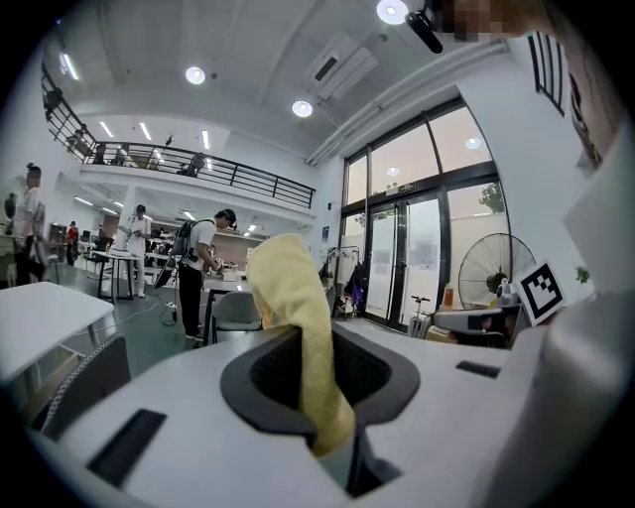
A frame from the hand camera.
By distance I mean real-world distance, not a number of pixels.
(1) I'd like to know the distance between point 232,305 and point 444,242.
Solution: approx 307.8 centimeters
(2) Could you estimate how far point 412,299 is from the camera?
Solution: 242.6 centimeters from the camera.
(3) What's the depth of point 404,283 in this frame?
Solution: Around 259.2 centimeters.
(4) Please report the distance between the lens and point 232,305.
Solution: I'd estimate 110.9 centimeters.
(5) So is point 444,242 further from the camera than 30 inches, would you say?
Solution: Yes
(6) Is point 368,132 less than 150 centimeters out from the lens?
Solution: No
